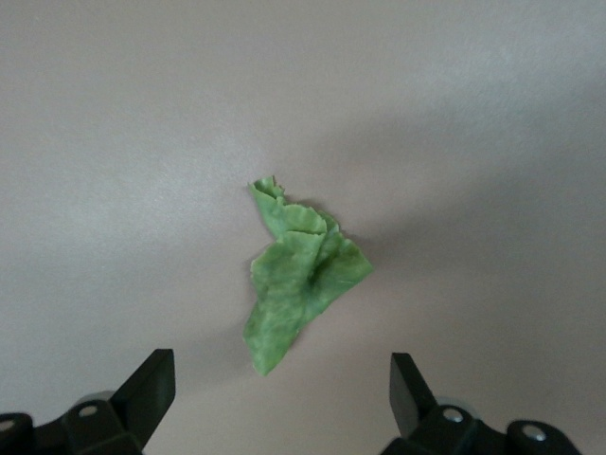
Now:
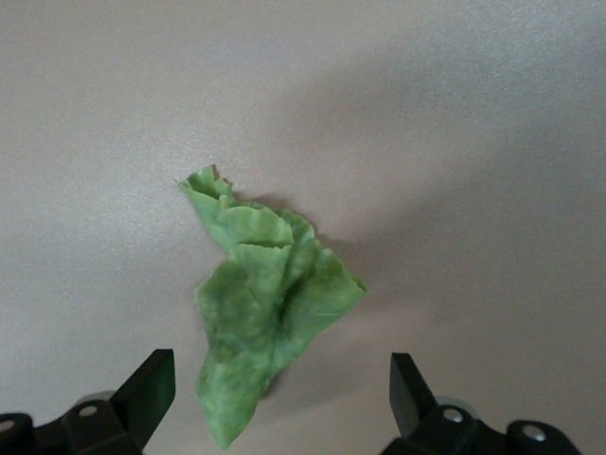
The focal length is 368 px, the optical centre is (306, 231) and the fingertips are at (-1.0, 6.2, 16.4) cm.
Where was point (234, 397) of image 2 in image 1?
[275, 337]
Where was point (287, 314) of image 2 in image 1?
[317, 282]
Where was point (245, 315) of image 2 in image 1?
[290, 279]
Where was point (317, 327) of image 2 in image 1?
[338, 291]
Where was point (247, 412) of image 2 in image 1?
[283, 349]
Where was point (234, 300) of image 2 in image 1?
[283, 268]
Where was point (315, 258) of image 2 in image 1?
[339, 245]
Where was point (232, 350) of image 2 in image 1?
[278, 303]
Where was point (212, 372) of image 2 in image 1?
[261, 319]
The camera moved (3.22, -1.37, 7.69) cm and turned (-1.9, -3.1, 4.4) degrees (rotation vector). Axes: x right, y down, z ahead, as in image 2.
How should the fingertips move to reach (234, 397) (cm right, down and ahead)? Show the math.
In image 1: (275, 337)
Lens distortion: small
Without the rotation = (275, 337) rotated by (1.9, 3.1, -4.4) degrees = (303, 325)
Disparity in y = 325 - 397 = -72 px
Pixels from centre = 325 - 231 = 94 px
Depth = (focal length * move down - pixels from centre * move ahead) / disparity = (368 * (-1.37) - 94 * 7.69) / (-72) = (-504.16 - 722.86) / (-72) = -1227.02 / (-72) = 17.0 cm
Right of the camera = (x - centre x) * depth / focal length = (234 - 306) * 17.0 / 368 = -3.3 cm
Down from the camera = (y - centre y) * depth / focal length = (397 - 231) * 17.0 / 368 = 7.7 cm
Offset = (right, down, depth) - fingertips = (-3.3, 7.7, 17.0) - (-1.0, 6.2, 16.4) = (-2.3, 1.5, 0.6) cm
Between the fingers? maybe
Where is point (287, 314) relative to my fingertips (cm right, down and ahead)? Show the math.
In image 1: (317, 282)
Lens distortion: small
Without the rotation = (317, 282) rotated by (1.9, 3.1, -4.4) degrees = (340, 268)
Disparity in x = 340 - 287 = 53 px
Pixels from centre = 340 - 306 = 34 px
Depth = (focal length * move right - pixels from centre * move ahead) / disparity = (368 * 3.22 - 34 * 7.69) / 53 = (1184.96 - 261.46) / 53 = 923.5 / 53 = 17.4 cm
Right of the camera = (x - centre x) * depth / focal length = (287 - 306) * 17.4 / 368 = -0.9 cm
Down from the camera = (y - centre y) * depth / focal length = (314 - 231) * 17.4 / 368 = 3.9 cm
Offset = (right, down, depth) - fingertips = (-0.9, 3.9, 17.4) - (-1.0, 6.2, 16.4) = (0.1, -2.3, 1.0) cm
Between the fingers? no
